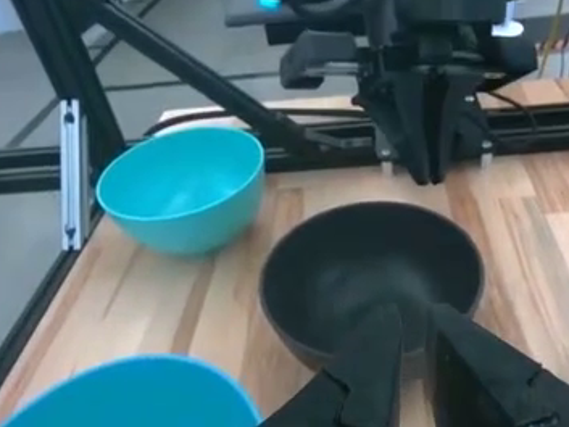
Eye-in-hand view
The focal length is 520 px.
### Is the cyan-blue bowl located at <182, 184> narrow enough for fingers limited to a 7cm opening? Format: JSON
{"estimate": false}

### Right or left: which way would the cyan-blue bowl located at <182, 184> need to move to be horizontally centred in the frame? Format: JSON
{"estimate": "right"}

